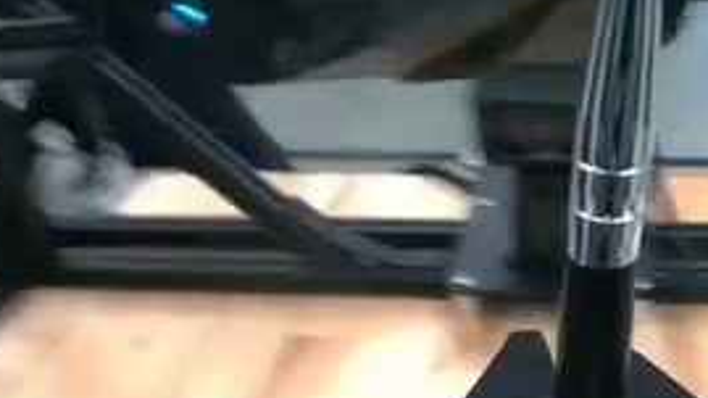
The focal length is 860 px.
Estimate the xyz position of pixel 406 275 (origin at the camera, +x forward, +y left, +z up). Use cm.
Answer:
(55.7, -3.6, -5.0)

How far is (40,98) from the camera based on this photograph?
59.5 cm

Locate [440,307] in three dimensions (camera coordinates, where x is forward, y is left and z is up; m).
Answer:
(0.547, -0.057, -0.070)

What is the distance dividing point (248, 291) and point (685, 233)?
0.981 ft

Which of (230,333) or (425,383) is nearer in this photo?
(425,383)

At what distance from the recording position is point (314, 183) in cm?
72.9

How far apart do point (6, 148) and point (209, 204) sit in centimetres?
14.9

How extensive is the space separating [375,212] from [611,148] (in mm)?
593

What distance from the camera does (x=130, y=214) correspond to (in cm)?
67.0

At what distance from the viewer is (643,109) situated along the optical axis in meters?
0.076

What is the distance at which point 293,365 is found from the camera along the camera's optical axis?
51.1cm

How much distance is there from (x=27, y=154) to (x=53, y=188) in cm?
4.9

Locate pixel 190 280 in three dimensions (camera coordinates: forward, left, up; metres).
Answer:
(0.600, 0.107, -0.056)

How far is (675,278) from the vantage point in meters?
0.510

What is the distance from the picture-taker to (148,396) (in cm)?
50.5

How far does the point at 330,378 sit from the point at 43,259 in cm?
24.1

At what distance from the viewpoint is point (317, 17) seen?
0.401 feet

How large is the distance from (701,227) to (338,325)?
0.256 metres

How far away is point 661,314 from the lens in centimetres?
50.5
